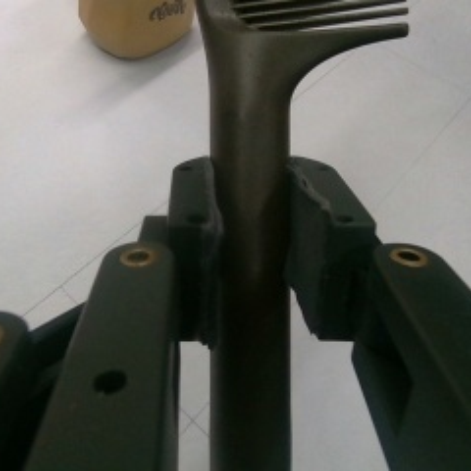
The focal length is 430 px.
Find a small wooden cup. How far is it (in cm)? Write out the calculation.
Position in the image: (134, 26)
Endpoints: (87, 29), (189, 29)
Span in pixels = 189 - 87 = 102 px
Actual span: about 7.3 cm
Depth = focal length * actual span / span in pixels = 430 * 7.3 / 102 = 30.8 cm
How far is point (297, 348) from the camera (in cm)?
20.5
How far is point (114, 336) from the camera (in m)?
0.061
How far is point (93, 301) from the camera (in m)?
0.068
